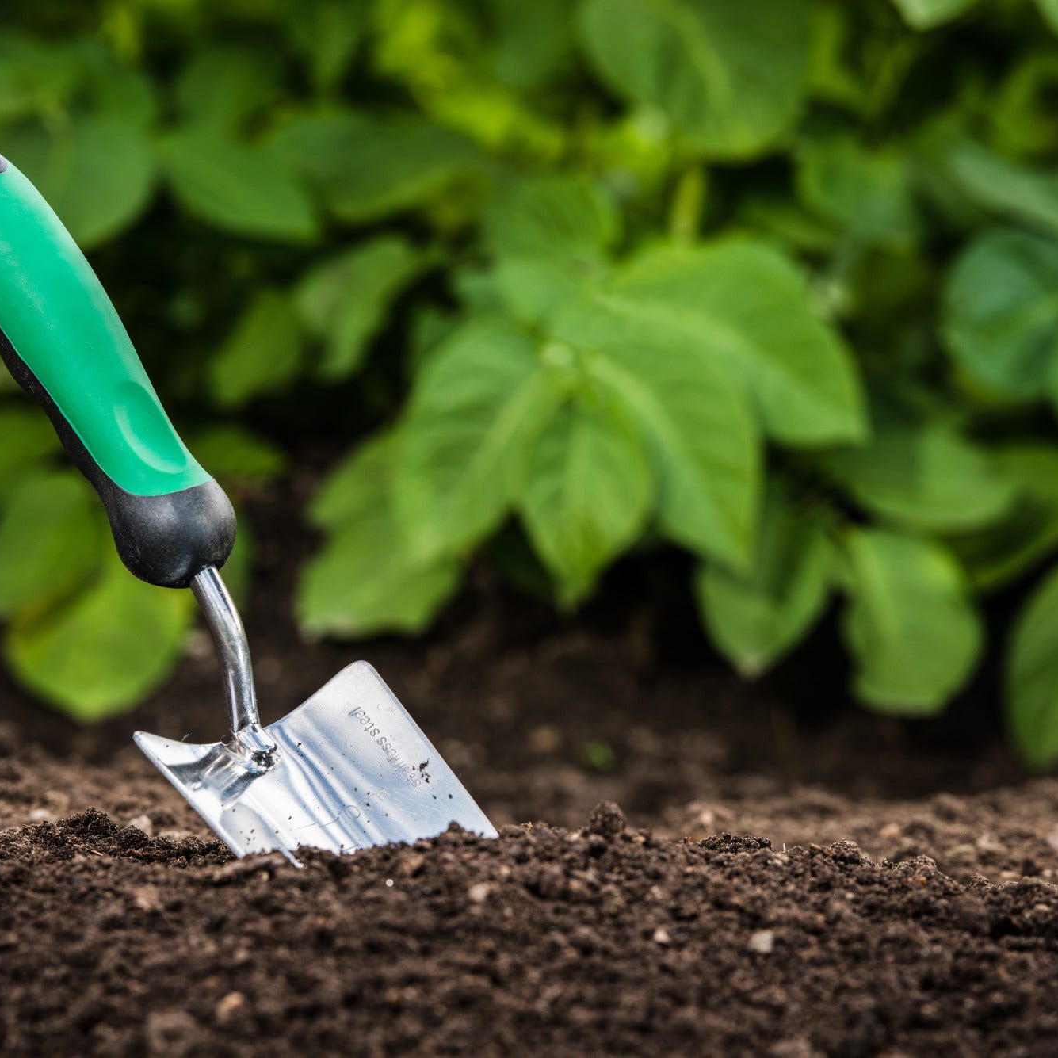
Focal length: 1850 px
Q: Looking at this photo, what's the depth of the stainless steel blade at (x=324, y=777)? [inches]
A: Around 19.5 inches.
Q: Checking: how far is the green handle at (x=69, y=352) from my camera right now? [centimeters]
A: Around 47.0 centimeters.
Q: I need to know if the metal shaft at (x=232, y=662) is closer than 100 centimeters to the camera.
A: Yep.
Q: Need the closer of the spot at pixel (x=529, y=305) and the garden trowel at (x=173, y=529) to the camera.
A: The garden trowel at (x=173, y=529).
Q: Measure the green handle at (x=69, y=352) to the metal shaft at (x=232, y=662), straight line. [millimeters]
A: Around 91 millimeters.
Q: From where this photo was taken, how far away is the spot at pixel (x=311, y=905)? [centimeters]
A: Around 44.3 centimeters.
